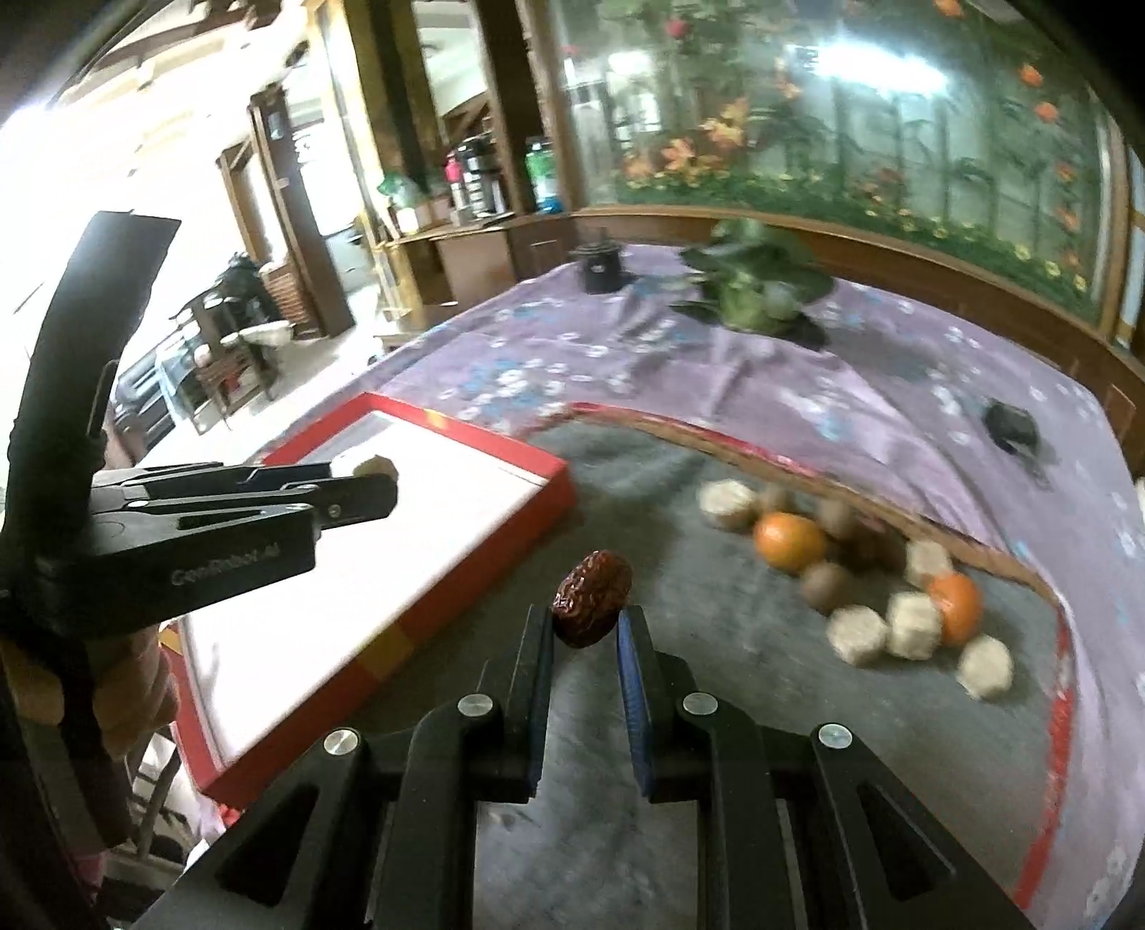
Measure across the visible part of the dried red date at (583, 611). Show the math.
Physical span ≈ 3.1 cm
Edge pixels: (567, 644), (613, 553)
Span in the image = √((613 − 567)² + (644 − 553)²) = 102 px
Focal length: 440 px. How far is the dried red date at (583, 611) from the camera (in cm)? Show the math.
Depth = focal length × physical span / span in the image = 440 × 3.1 / 102 = 13.4 cm
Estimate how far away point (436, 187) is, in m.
1.628
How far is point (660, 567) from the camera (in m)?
0.222
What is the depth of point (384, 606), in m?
0.219
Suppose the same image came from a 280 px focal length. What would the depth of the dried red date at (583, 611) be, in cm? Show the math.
Depth = focal length × physical span / span in the image = 280 × 3.1 / 102 = 8.5 cm
